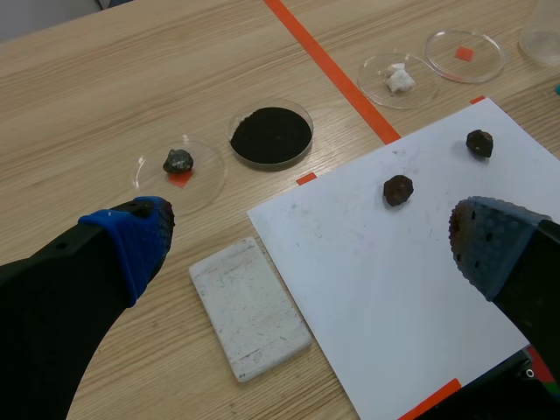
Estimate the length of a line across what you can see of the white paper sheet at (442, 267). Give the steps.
True size ≈ 21.3 cm
Edge pixels: (383, 147), (492, 366)
Size in the image = sqrt((492 - 383)^2 + (366 - 147)^2) = 245 px
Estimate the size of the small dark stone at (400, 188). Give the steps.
True size ≈ 2.7 cm
Edge pixels: (384, 196), (412, 183)
Size in the image = sqrt((412 - 384)^2 + (196 - 183)^2) = 31 px
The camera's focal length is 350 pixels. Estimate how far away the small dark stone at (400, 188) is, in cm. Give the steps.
Depth = focal length * true size / size in the image = 350 * 2.7 / 31 = 30.5 cm
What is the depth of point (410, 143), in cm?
35.4
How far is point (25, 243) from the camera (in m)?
0.316
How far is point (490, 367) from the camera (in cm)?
25.4
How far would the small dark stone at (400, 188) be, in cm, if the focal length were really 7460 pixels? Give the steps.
Depth = focal length * true size / size in the image = 7460 * 2.7 / 31 = 649.7 cm
